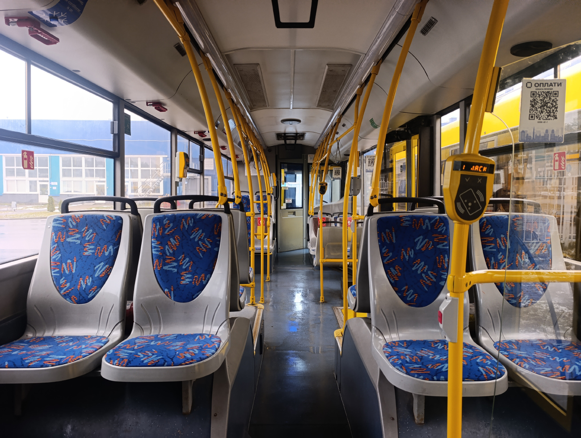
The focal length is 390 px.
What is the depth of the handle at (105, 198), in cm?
184.0
